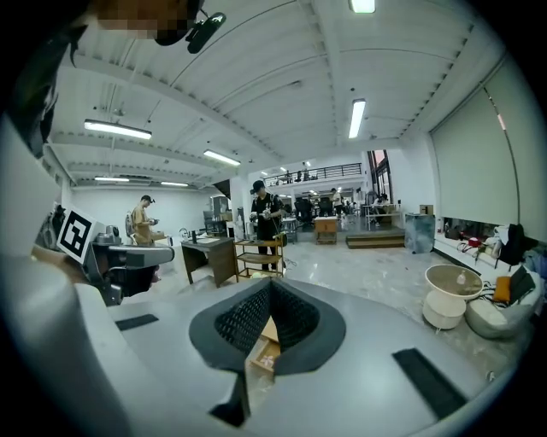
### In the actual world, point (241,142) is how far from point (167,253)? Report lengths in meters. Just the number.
3.37

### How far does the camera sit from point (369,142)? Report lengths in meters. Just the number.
2.72

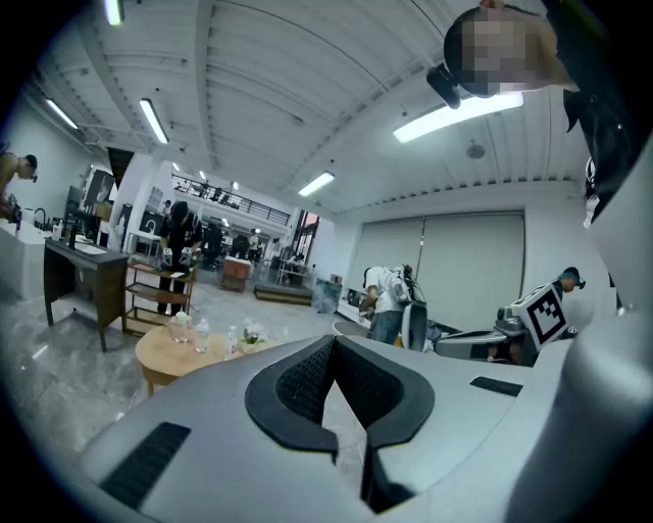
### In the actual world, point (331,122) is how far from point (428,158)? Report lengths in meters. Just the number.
1.38

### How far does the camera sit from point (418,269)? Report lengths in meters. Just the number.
2.70

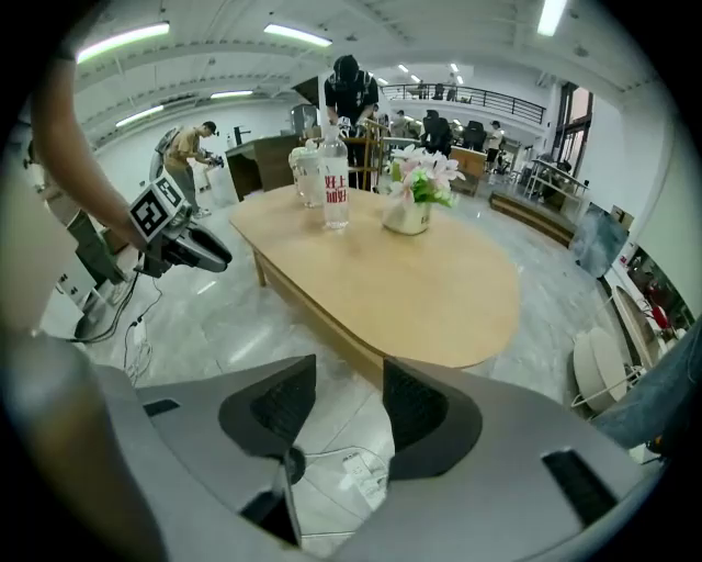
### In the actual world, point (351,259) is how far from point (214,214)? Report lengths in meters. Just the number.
2.68

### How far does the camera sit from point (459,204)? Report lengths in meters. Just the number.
1.93

